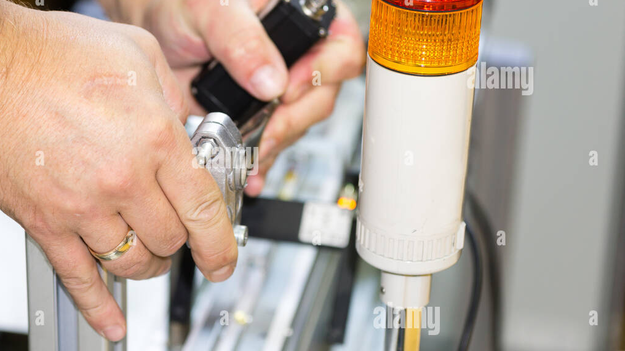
Prompt: Would you say the metal clamp at (225, 163) is wider than 1 centimetre? (Y/N)
Response: Y.

Prompt: Can the hand, opened 3 centimetres, get around the white plastic housing at (414, 170)? (Y/N)
Response: N.

Prompt: Give an estimate of the distance between the amber lens at (424, 39) and the white plastic housing at (414, 170). No need to be exact.
Response: 6 centimetres.

Prompt: longest dimension the amber lens at (424, 39)
No need to be exact.
Response: 5 centimetres.

Prompt: Find the depth of the metal clamp at (225, 163). No need to be exact.
Response: 69 centimetres.

